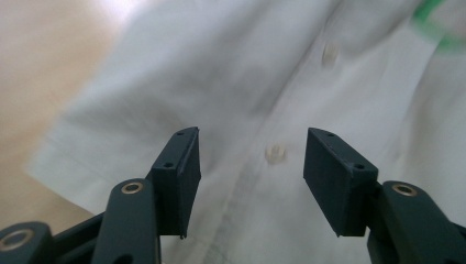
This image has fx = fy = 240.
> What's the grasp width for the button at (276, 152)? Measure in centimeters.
1.2
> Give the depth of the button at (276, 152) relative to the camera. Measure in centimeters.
14.3
